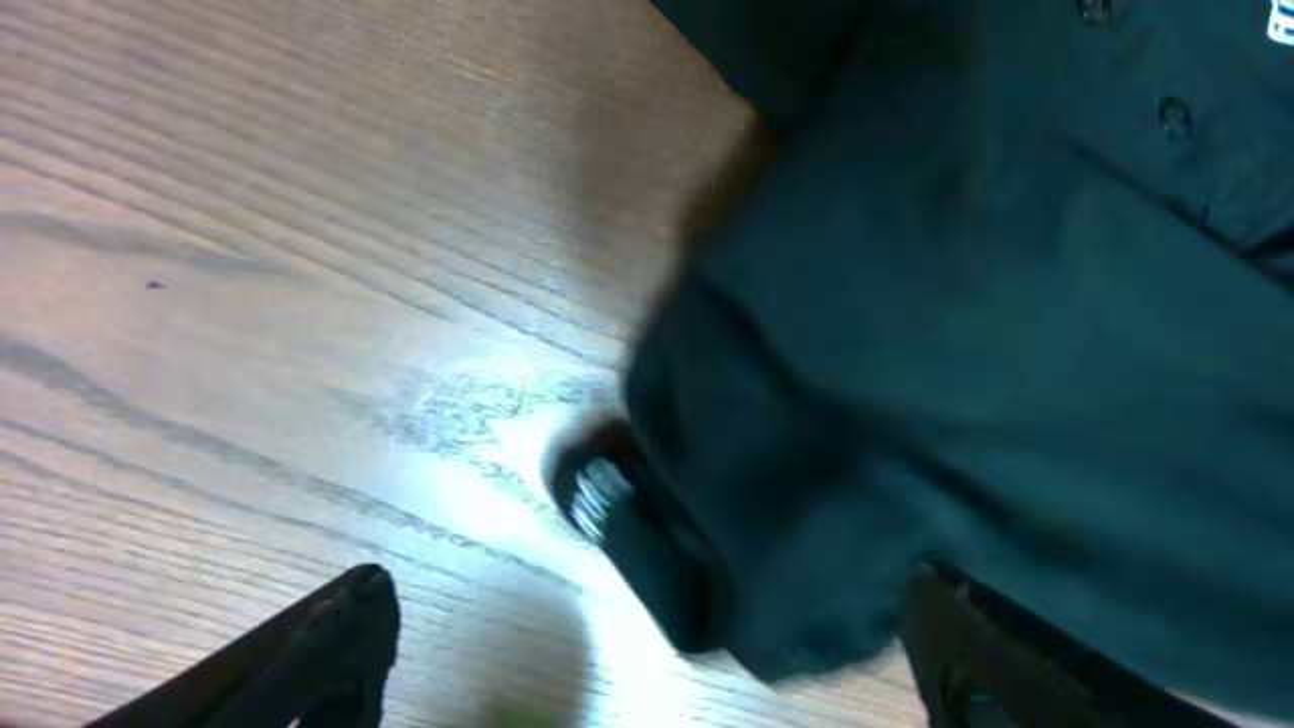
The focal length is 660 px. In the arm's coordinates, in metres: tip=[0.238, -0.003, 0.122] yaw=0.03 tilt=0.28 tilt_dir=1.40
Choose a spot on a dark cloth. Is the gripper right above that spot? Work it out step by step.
Dark cloth: pixel (963, 367)
Spot straight below the gripper: (627, 390)
Gap right in the picture ≈ 0.107 m
Gap up in the picture ≈ 0.012 m
Picture right, in the arm's axes = (cos(yaw), sin(yaw)) = (cos(0.03), sin(0.03)) = (1.000, 0.030)
Picture up, in the arm's axes = (-sin(yaw), cos(yaw)) = (-0.030, 1.000)
Move = gap right × picture right + gap up × picture up = 0.107 × (1.000, 0.030) + 0.012 × (-0.030, 1.000) = (0.107, 0.015) m
Target = tip + move = (0.238, -0.003) + (0.107, 0.015) = (0.345, 0.012) m
Length of the move = √(0.107² + 0.015²) = 0.108 m
Lined up (within 0.02 m)? 0.108 ≥ 0.02, so no
